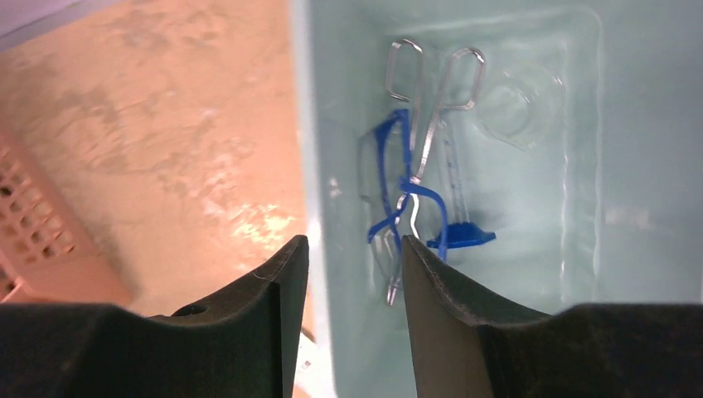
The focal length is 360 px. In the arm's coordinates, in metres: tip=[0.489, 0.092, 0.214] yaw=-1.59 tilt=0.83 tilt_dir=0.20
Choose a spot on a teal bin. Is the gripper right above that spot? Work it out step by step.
Teal bin: pixel (577, 144)
Where the gripper would land: (403, 202)
Error right in the picture ≈ 0.147 m
Error up in the picture ≈ 0.051 m
Picture right, in the arm's axes = (cos(yaw), sin(yaw)) = (cos(-1.59), sin(-1.59)) = (-0.019, -1.000)
Picture up, in the arm's axes = (-sin(yaw), cos(yaw)) = (1.000, -0.019)
Move = error right · picture right + error up · picture up = 0.147 · (-0.019, -1.000) + 0.051 · (1.000, -0.019) = (0.048, -0.148) m
Target = tip + move = (0.489, 0.092) + (0.048, -0.148) = (0.537, -0.056) m
Distance to move = √(0.048² + (-0.148)²) = 0.156 m
Lined up (within 0.02 m)? 0.156 ≥ 0.02, so no
